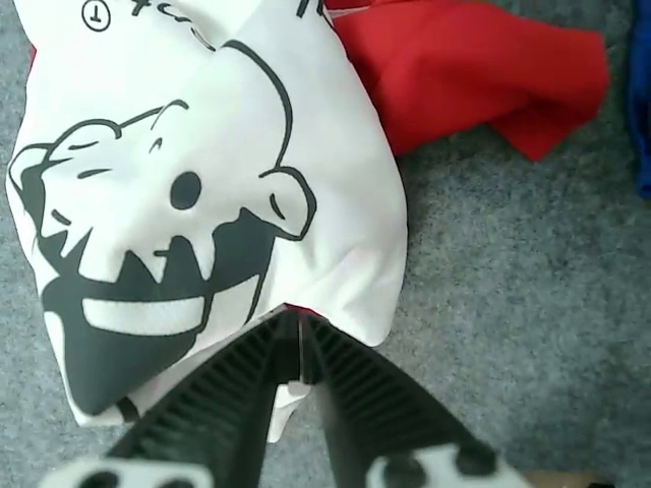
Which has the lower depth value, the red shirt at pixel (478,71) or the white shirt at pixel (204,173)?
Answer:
The white shirt, I think.
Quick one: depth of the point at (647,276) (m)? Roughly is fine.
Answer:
That's 0.20 m.
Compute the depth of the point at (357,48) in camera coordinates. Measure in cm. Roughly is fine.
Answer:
It's about 17 cm away.
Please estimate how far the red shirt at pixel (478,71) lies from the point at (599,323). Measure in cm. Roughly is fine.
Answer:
I'd say 13 cm.
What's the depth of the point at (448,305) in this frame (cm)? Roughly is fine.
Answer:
I'd say 22 cm.
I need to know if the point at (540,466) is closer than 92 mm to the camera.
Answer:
no
